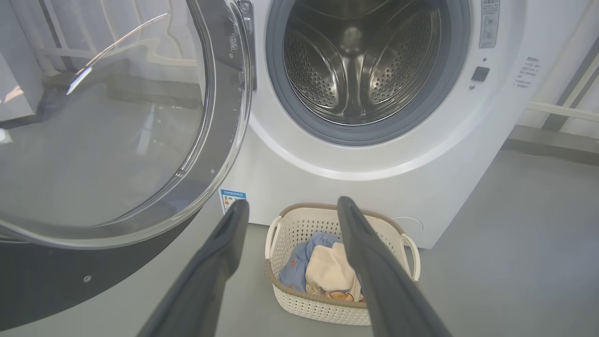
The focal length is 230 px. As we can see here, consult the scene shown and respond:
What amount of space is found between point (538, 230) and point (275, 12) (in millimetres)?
978

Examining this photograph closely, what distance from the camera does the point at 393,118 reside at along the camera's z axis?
0.435m

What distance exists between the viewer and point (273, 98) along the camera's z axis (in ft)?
1.407

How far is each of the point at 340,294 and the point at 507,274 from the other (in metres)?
0.479

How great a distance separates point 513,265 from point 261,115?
75.6cm

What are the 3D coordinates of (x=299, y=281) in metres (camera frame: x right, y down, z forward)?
(0.002, 0.248, 0.474)

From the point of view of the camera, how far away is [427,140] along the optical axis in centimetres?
44.0

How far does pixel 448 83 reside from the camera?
14.81 inches

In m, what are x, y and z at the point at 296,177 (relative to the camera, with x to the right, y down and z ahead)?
(-0.005, 0.035, 0.515)

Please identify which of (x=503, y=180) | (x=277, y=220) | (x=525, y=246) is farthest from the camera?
(x=503, y=180)

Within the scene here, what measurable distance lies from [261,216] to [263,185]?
0.116 meters

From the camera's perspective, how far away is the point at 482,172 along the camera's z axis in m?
0.447

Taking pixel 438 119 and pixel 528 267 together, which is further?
pixel 528 267

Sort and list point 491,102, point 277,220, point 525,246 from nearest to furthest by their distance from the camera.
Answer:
point 491,102
point 277,220
point 525,246

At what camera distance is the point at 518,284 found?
0.542m

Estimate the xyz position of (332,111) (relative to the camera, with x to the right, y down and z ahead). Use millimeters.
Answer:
(71, -105, 480)

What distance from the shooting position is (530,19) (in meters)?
0.300

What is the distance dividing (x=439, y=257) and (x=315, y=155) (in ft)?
1.458

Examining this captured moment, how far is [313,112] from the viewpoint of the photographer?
46.0 centimetres

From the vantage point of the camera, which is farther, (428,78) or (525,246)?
(525,246)

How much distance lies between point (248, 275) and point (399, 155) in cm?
43.1

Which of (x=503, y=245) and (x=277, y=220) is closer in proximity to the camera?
(x=277, y=220)

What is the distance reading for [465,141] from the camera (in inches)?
16.26
